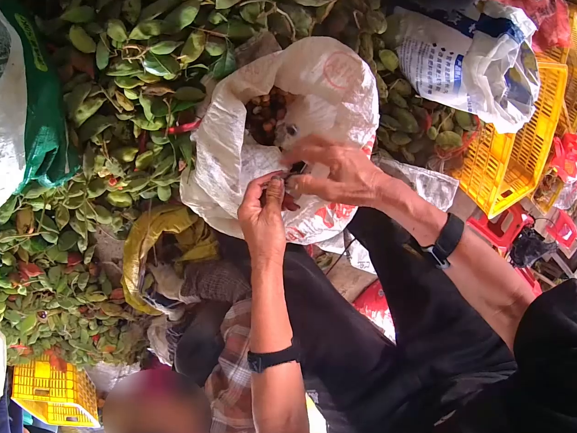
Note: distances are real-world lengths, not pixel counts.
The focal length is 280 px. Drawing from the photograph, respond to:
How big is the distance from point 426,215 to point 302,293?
0.841ft

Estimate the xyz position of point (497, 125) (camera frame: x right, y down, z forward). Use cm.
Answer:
(42.1, -18.7, 43.0)

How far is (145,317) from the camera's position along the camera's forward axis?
107.7 cm

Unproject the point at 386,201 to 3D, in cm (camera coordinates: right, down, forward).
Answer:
(11.3, -1.8, 31.0)

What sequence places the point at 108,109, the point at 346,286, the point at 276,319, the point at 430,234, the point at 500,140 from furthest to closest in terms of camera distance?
the point at 346,286
the point at 500,140
the point at 108,109
the point at 276,319
the point at 430,234

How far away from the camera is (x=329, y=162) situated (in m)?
0.327

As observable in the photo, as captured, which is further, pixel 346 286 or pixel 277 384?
pixel 346 286

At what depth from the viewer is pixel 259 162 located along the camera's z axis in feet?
1.655

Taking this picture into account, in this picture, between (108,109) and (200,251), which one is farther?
(200,251)

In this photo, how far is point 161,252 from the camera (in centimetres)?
84.6

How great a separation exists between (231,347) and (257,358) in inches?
11.15

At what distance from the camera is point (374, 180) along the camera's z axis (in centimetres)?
31.6

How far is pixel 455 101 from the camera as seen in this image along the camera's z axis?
0.539 m

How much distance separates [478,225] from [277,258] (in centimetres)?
161.2

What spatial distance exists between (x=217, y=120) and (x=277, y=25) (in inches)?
10.44

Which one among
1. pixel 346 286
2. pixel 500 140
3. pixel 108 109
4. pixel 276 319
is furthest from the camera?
pixel 346 286

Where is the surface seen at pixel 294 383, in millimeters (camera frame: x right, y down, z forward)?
(12, 212, 316)

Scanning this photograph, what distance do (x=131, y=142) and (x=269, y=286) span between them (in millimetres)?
486

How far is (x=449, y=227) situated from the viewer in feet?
0.928

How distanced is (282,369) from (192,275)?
0.518 meters

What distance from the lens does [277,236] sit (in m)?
0.354

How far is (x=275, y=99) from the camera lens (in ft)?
1.909
